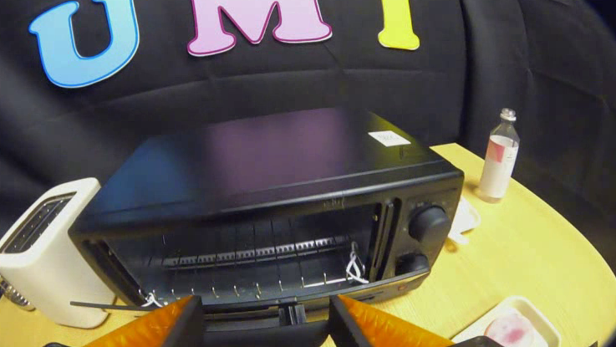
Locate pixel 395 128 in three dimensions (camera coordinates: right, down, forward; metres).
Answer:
(0.096, -0.056, 0.284)

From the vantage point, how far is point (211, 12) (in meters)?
0.498

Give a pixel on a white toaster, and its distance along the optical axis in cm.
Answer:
(50,252), 16.6 cm

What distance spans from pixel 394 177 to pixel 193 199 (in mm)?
140

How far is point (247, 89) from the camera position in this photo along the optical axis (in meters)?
0.618

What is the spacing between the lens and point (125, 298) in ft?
0.623

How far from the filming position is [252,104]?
0.637m

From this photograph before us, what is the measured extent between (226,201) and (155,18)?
0.588 meters

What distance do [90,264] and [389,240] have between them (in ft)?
0.814

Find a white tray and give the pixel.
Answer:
[514, 331]

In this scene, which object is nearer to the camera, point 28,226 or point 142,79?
point 28,226

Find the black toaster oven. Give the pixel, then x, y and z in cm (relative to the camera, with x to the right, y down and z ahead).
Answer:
[272,215], at (-2.2, 3.0, 16.7)

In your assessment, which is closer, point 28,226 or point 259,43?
point 28,226

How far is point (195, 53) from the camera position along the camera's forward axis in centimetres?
53.2

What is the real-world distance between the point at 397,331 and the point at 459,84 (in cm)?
102.2

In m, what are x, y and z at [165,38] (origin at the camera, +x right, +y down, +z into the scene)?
(-0.304, -0.364, 0.488)

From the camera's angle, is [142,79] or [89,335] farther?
[142,79]

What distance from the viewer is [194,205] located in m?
0.166

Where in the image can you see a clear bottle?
(499, 155)

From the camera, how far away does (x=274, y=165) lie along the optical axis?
0.212 meters

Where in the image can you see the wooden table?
(497, 257)

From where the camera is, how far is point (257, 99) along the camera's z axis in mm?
637
